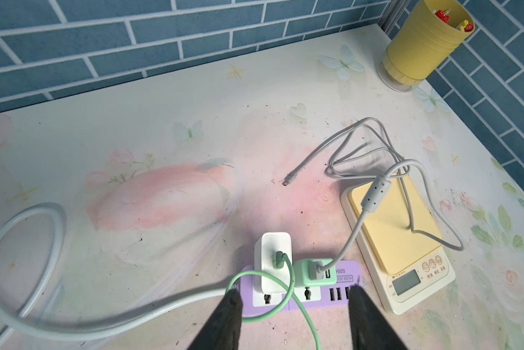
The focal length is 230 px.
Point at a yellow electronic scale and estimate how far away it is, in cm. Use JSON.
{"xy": [407, 262], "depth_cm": 32.9}
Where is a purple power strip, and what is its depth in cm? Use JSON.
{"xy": [334, 295], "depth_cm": 28.6}
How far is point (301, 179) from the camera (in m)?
0.37
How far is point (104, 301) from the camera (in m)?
0.24
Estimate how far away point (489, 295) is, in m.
0.39
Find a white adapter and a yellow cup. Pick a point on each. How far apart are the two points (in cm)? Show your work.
White adapter: pixel (273, 242), depth ≈ 23.6 cm
Yellow cup: pixel (425, 40), depth ≈ 43.2 cm
Gap across the image ≈ 39.6 cm
Depth gap = 43.2 − 23.6 = 19.6 cm
Distance = √(gap across the image² + depth gap²) = √(39.6² + 19.6²) = 44.2 cm
